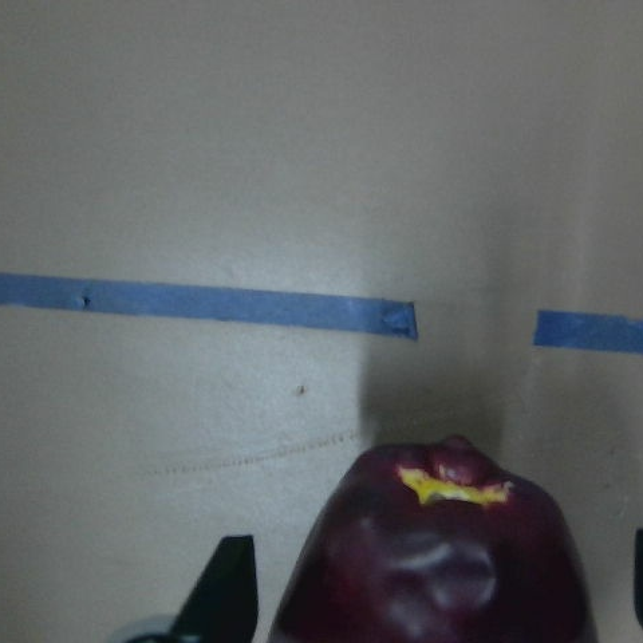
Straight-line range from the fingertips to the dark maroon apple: 1.2 in.
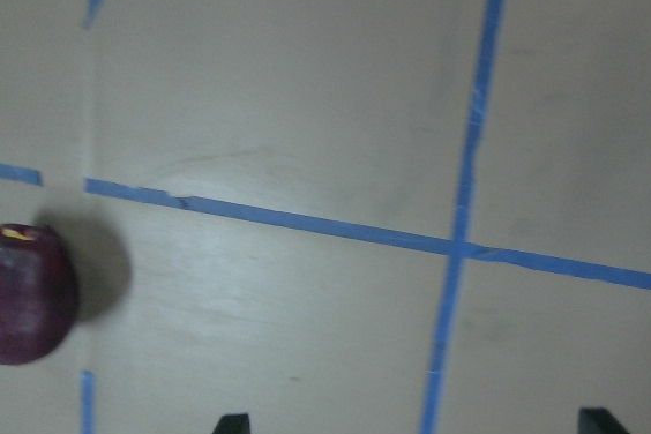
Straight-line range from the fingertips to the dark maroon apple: 11.6 in.
